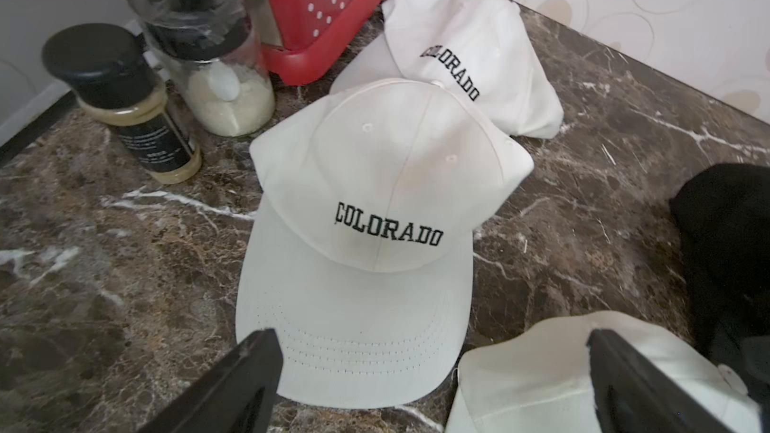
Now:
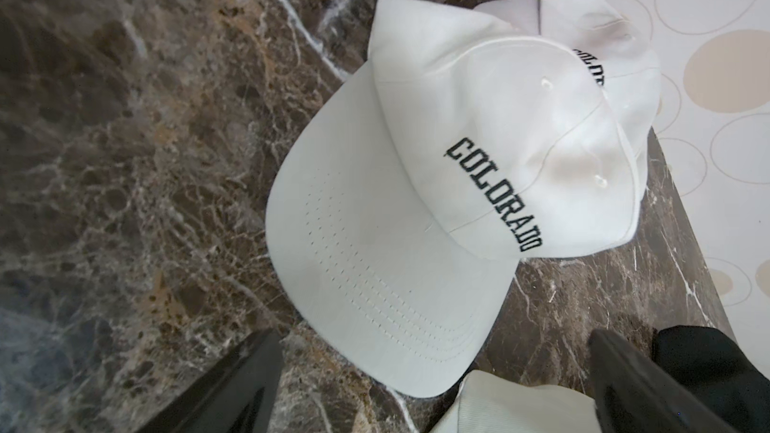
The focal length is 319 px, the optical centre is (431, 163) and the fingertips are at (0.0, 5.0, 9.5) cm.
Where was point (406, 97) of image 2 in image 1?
[294, 200]
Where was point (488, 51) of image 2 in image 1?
[324, 132]
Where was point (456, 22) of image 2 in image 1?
[304, 121]
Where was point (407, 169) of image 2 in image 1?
[317, 249]
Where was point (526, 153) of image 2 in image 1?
[379, 185]
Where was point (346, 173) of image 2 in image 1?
[278, 282]
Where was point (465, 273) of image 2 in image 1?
[413, 286]
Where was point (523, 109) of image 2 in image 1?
[361, 156]
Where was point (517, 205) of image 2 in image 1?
[393, 224]
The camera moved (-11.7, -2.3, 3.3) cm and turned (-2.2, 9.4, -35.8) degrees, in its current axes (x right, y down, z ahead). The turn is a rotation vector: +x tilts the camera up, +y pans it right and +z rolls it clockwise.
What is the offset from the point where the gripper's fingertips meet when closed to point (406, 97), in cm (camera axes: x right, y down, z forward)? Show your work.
In image 1: (294, 200)
Lens distortion: small
Corrected for the turn = (294, 200) rotated by (2.2, -9.4, 35.8) degrees = (238, 79)
Disparity in x = 238 - 406 = -168 px
Pixels from centre = 238 - 431 = -193 px
Depth = (focal length · move right - pixels from centre · move ahead) / disparity = (319 · (-11.7) - (-193) · 3.3) / (-168) = (-3732.3 - (-636.9)) / (-168) = -3095.4 / (-168) = 18.4 cm
Right of the camera ≈ -1.5 cm
Down from the camera ≈ -3.6 cm
Offset = (right, down, depth) - fingertips = (-1.5, -3.6, 18.4) - (0.0, 5.0, 9.5) = (-1.5, -8.6, 8.9) cm
Is that point where the fingertips would close? no
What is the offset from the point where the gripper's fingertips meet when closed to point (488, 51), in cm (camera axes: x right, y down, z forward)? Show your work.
In image 1: (324, 132)
Lens distortion: small
Corrected for the turn = (324, 132) rotated by (2.2, -9.4, 35.8) degrees = (310, 40)
Disparity in x = 310 - 488 = -178 px
Pixels from centre = 310 - 431 = -121 px
Depth = (focal length · move right - pixels from centre · move ahead) / disparity = (319 · (-11.7) - (-121) · 3.3) / (-178) = (-3732.3 - (-399.3)) / (-178) = -3333 / (-178) = 18.7 cm
Right of the camera ≈ 3.3 cm
Down from the camera ≈ -6.1 cm
Offset = (right, down, depth) - fingertips = (3.3, -6.1, 18.7) - (0.0, 5.0, 9.5) = (3.3, -11.1, 9.2) cm
Is that point where the fingertips would close? no
